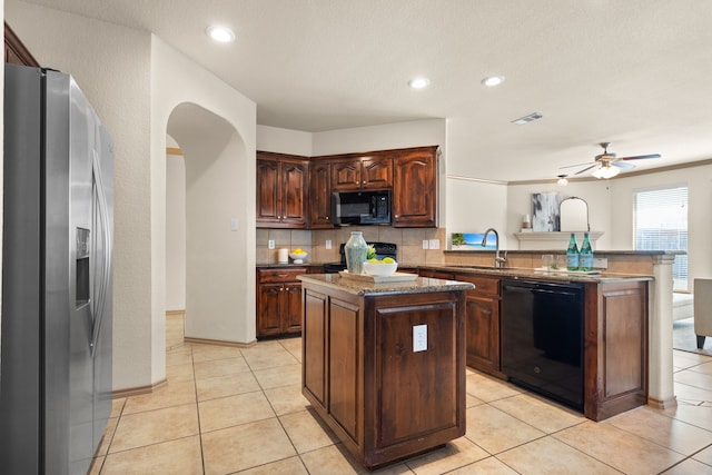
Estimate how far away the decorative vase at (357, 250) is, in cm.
223.4
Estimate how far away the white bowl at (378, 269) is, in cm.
206.2
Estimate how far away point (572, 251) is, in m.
2.76
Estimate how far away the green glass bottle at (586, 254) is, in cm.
271.3
